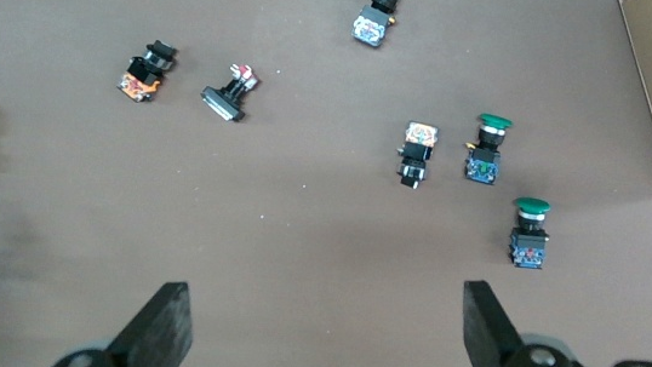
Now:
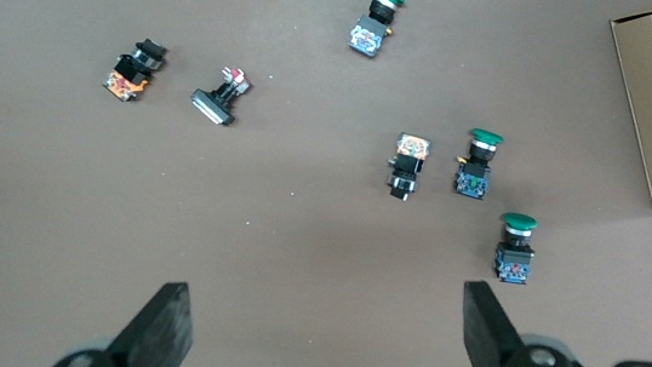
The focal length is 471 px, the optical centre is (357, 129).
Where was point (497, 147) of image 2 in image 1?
[506, 131]
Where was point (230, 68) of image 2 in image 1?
[238, 65]
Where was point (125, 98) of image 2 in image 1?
[139, 99]
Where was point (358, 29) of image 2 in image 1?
[361, 20]
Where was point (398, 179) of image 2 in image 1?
[407, 168]
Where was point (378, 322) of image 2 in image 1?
[394, 311]
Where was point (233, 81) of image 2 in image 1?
[241, 78]
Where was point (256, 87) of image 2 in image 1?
[264, 83]
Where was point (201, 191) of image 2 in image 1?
[216, 187]
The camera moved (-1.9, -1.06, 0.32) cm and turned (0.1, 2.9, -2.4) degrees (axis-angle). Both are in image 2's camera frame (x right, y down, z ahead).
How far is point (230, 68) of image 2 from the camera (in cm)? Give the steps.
Same point in image 1: (238, 65)
Lens distortion: small
Without the rotation = (238, 65) rotated by (-0.1, -2.9, 2.4) degrees = (215, 59)
Disparity in x = 215 - 230 = -15 px
Pixels from centre = 215 - 357 = -142 px
Depth = (focal length * move right - pixels from centre * move ahead) / disparity = (471 * (-1.9) - (-142) * 0.32) / (-15) = (-894.9 - (-45.44)) / (-15) = -849.46 / (-15) = 56.6 cm
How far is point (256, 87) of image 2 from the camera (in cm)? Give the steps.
Same point in image 1: (264, 83)
Lens distortion: small
Without the rotation = (264, 83) rotated by (-0.1, -2.9, 2.4) degrees = (241, 79)
Disparity in x = 241 - 256 = -15 px
Pixels from centre = 241 - 357 = -116 px
Depth = (focal length * move right - pixels from centre * move ahead) / disparity = (471 * (-1.9) - (-116) * 0.32) / (-15) = (-894.9 - (-37.12)) / (-15) = -857.78 / (-15) = 57.2 cm
